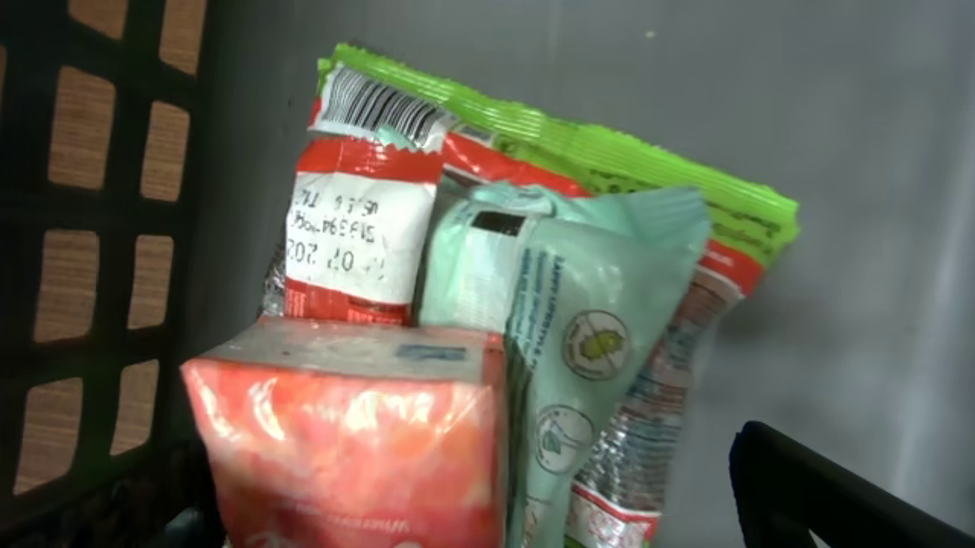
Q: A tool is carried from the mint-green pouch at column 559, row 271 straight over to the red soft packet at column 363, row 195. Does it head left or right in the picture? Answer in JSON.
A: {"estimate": "left"}
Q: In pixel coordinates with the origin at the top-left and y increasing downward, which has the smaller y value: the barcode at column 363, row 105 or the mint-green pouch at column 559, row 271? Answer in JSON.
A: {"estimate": "the barcode"}
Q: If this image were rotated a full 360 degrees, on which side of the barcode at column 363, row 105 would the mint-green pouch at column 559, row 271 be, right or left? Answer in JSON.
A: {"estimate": "right"}
